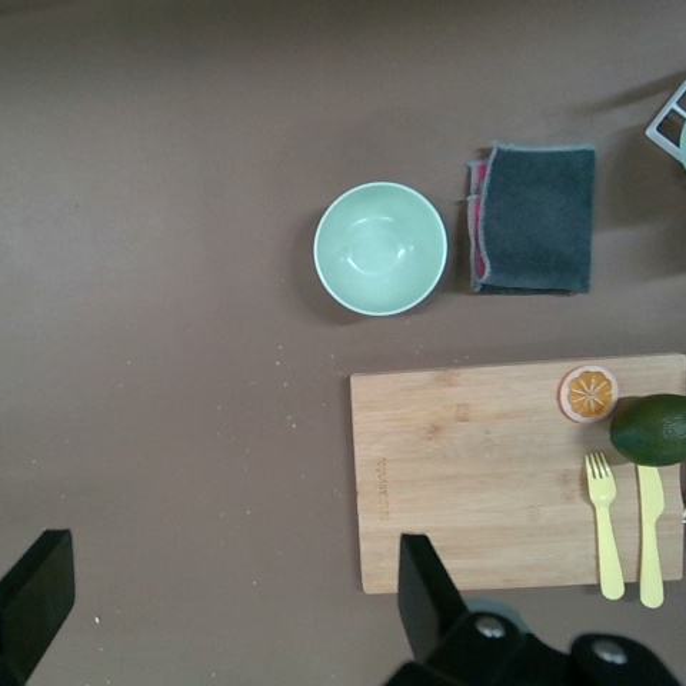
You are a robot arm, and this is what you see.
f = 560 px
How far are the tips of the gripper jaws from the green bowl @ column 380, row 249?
From the fingertips, the distance to the green bowl comes to 42 centimetres.
